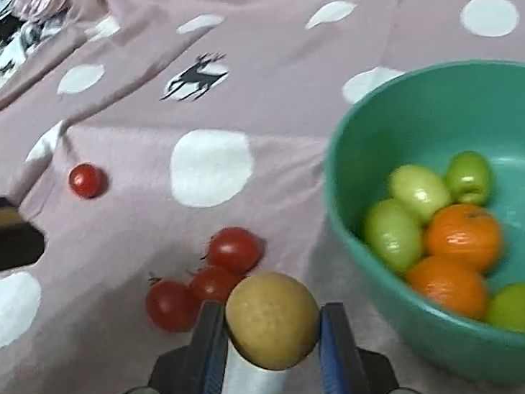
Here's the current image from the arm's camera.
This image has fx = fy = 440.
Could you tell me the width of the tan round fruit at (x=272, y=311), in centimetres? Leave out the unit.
2.4

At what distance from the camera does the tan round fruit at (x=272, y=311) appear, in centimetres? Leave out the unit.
10.8

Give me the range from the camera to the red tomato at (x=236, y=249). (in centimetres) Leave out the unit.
25.8

